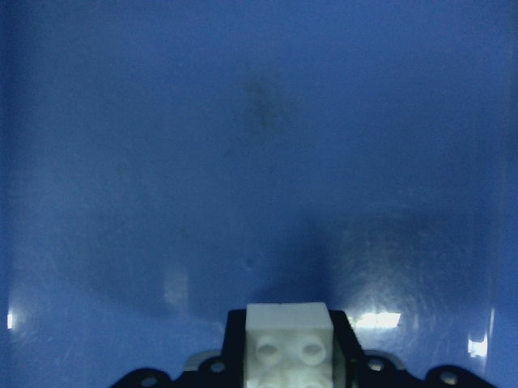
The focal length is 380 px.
Query: How far should you strafe to line up with the block? Reply in plain English.
Result: Compared with the fingertips, the block sits off to the side by 0.002 m left.
Query: Can you tell how far the block is from the camera? Reply in plain English.
Result: The camera is separated from the block by 0.136 m.
